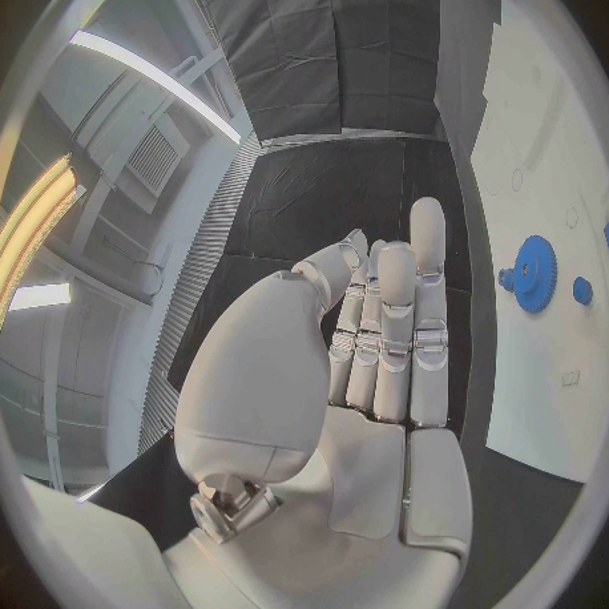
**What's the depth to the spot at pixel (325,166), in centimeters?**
approximately 99 centimeters

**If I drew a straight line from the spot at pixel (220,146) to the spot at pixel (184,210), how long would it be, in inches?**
approximately 30 inches

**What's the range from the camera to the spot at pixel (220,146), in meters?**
approximately 1.63 meters

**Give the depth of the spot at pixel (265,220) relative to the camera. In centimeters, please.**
approximately 104 centimeters

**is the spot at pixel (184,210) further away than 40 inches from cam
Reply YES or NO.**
YES

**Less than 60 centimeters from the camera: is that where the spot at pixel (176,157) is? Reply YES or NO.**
NO

